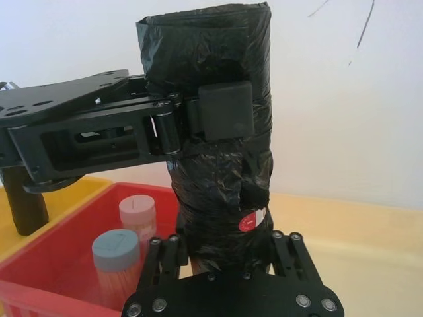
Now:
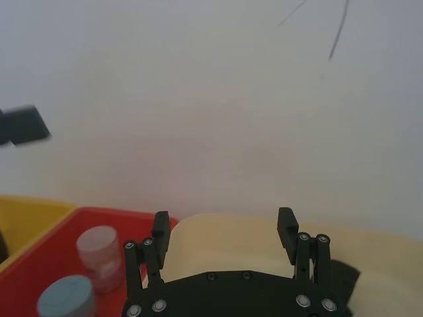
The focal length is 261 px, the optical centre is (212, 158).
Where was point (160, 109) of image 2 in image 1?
hidden
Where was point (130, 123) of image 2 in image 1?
hidden
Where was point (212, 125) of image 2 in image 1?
hidden
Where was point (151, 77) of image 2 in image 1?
hidden
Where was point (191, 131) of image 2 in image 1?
hidden
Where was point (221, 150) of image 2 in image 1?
hidden
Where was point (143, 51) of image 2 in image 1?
hidden
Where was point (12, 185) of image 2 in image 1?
hidden
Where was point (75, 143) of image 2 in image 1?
hidden
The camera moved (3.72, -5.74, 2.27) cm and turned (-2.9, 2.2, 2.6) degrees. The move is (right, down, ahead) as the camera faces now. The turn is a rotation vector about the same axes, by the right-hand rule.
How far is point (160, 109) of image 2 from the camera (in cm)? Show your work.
Same point in image 1: hidden, so can't triangulate
Estimated depth ≈ 40.8 cm
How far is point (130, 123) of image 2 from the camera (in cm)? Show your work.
Same point in image 1: hidden, so can't triangulate
Estimated depth ≈ 42.8 cm
